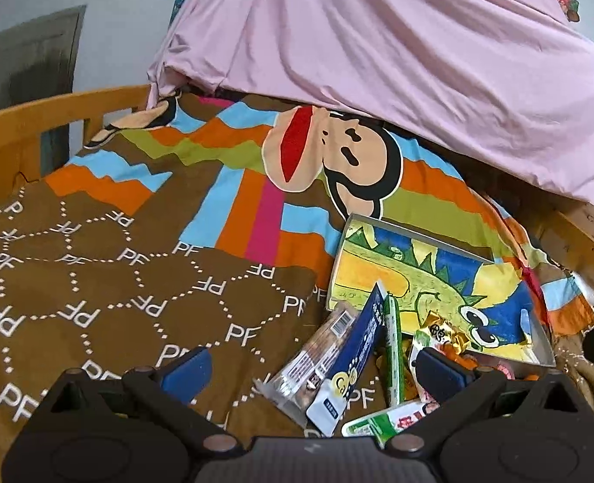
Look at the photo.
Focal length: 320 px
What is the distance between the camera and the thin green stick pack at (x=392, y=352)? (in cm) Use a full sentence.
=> The distance between the lens and the thin green stick pack at (x=392, y=352) is 30.8 cm.
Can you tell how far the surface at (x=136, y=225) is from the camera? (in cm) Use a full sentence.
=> The surface at (x=136, y=225) has a depth from the camera of 36.8 cm.
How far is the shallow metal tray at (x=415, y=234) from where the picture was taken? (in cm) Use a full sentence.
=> The depth of the shallow metal tray at (x=415, y=234) is 54.4 cm.
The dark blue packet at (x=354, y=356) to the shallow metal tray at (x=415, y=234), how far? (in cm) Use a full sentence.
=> The dark blue packet at (x=354, y=356) and the shallow metal tray at (x=415, y=234) are 33.3 cm apart.
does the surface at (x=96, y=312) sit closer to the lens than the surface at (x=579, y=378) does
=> yes
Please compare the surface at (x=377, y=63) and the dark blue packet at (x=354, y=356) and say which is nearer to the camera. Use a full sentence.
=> Of the surface at (x=377, y=63) and the dark blue packet at (x=354, y=356), nearest the camera position is the dark blue packet at (x=354, y=356).
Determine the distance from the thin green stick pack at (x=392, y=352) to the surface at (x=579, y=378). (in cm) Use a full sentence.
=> The real-world distance between the thin green stick pack at (x=392, y=352) and the surface at (x=579, y=378) is approximately 32.4 cm.
